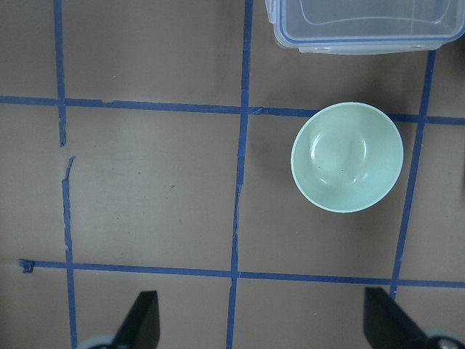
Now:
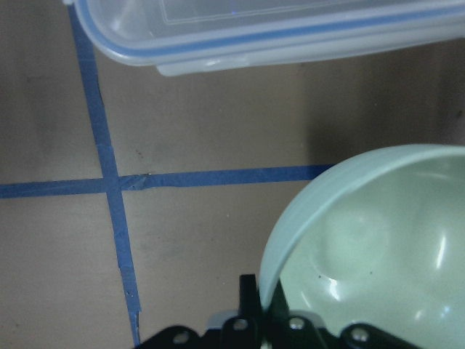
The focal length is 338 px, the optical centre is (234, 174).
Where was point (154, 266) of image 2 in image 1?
[256, 157]
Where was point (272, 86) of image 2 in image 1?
[327, 70]
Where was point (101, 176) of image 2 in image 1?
[240, 105]
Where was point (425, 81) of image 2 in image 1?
[396, 75]
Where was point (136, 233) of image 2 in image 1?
[251, 138]
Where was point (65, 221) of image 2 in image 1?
[217, 127]
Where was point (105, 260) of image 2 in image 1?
[231, 151]
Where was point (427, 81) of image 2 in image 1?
[397, 75]
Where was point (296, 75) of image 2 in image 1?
[339, 67]
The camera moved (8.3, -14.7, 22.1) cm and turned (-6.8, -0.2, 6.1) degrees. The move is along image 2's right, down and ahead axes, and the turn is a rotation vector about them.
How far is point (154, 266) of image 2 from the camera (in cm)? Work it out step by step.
In image 1: (256, 157)
Lens distortion: small
Without the rotation = (256, 157) rotated by (6.8, 0.2, -6.1) degrees = (253, 114)
Shift in y = 114 − 266 = -152 px
Pixels from centre = 114 − 174 = -60 px
Depth = (focal length × move down − pixels from centre × move ahead) / shift = (338 × (-14.7) − (-60) × 22.1) / (-152) = (-4968.6 − (-1326)) / (-152) = -3642.6 / (-152) = 24.0 cm
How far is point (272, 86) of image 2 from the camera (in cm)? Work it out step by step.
In image 1: (327, 70)
Lens distortion: small
Without the rotation = (327, 70) rotated by (6.8, 0.2, -6.1) degrees = (318, 14)
Shift in y = 14 − 86 = -72 px
Pixels from centre = 14 − 174 = -160 px
Depth = (focal length × move down − pixels from centre × move ahead) / shift = (338 × (-14.7) − (-160) × 22.1) / (-72) = (-4968.6 − (-3536)) / (-72) = -1432.6 / (-72) = 19.9 cm
